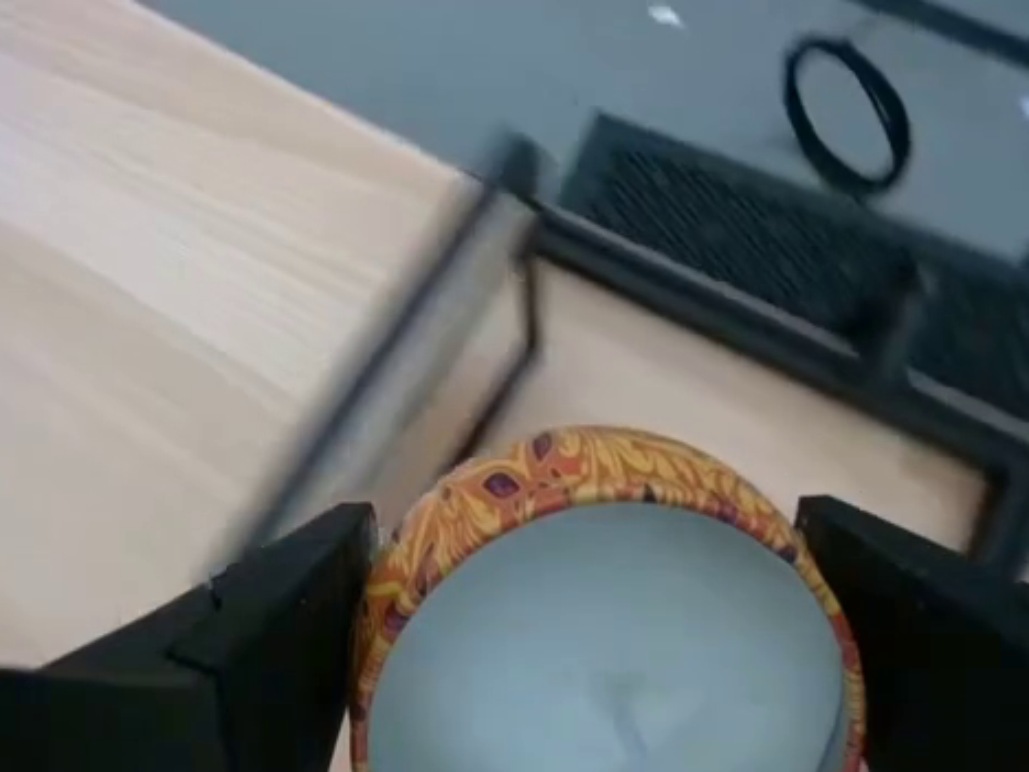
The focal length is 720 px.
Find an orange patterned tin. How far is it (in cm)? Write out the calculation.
Pixel: (607, 594)
Edge pixels: (363, 609), (841, 609)
Size in pixels = 841 - 363 = 478 px
Real size ≈ 5.4 cm
Depth = focal length · real size / size in pixels = 720 · 5.4 / 478 = 8.1 cm
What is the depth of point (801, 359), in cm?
35.1
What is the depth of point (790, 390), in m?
0.36
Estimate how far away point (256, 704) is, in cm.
6.7
